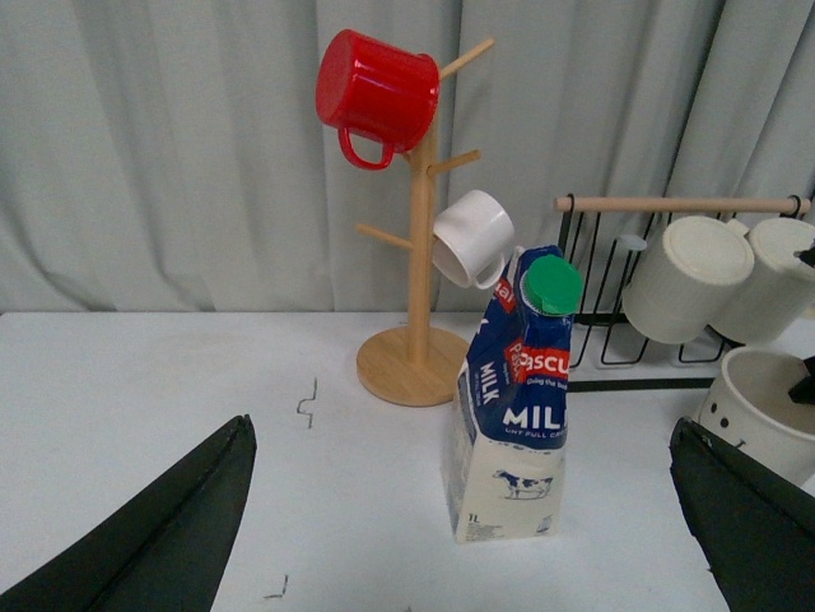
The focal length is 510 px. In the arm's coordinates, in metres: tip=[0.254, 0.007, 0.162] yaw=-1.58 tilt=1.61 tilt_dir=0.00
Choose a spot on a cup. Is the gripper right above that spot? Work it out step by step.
Cup: pixel (474, 232)
Where the gripper would land: below the picture
Offset right in the picture: about 0.055 m
Offset up in the picture: about 0.364 m
Picture right, in the arm's axes = (cos(yaw), sin(yaw)) = (cos(-1.58), sin(-1.58)) = (-0.009, -1.000)
Picture up, in the arm's axes = (-sin(yaw), cos(yaw)) = (1.000, -0.009)
Move = offset right * picture right + offset up * picture up = 0.055 * (-0.009, -1.000) + 0.364 * (1.000, -0.009) = (0.364, -0.058) m
New position = tip + move = (0.254, 0.007) + (0.364, -0.058) = (0.618, -0.051) m
Length of the move = sqrt(0.364^2 + (-0.058)^2) = 0.369 m
Lined up (within 0.02 m)? 0.369 >= 0.02, so no
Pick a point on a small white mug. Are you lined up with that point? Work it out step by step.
Small white mug: pixel (692, 270)
Where the gripper would land: below the picture
Offset right in the picture: about 0.228 m
Offset up in the picture: about 0.304 m
Picture right, in the arm's axes = (cos(yaw), sin(yaw)) = (cos(-1.58), sin(-1.58)) = (-0.009, -1.000)
Picture up, in the arm's axes = (-sin(yaw), cos(yaw)) = (1.000, -0.009)
Move = offset right * picture right + offset up * picture up = 0.228 * (-0.009, -1.000) + 0.304 * (1.000, -0.009) = (0.302, -0.231) m
New position = tip + move = (0.254, 0.007) + (0.302, -0.231) = (0.556, -0.224) m
Length of the move = sqrt(0.302^2 + (-0.231)^2) = 0.380 m
Lined up (within 0.02 m)? 0.380 >= 0.02, so no
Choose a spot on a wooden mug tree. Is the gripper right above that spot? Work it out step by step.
Wooden mug tree: pixel (409, 366)
Where the gripper would land: below the picture
Offset right in the picture: about 0.001 m
Offset up in the picture: about 0.357 m
Picture right, in the arm's axes = (cos(yaw), sin(yaw)) = (cos(-1.58), sin(-1.58)) = (-0.009, -1.000)
Picture up, in the arm's axes = (-sin(yaw), cos(yaw)) = (1.000, -0.009)
Move = offset right * picture right + offset up * picture up = 0.001 * (-0.009, -1.000) + 0.357 * (1.000, -0.009) = (0.357, -0.004) m
New position = tip + move = (0.254, 0.007) + (0.357, -0.004) = (0.611, 0.003) m
Length of the move = sqrt(0.357^2 + (-0.004)^2) = 0.357 m
Lined up (within 0.02 m)? 0.357 >= 0.02, so no
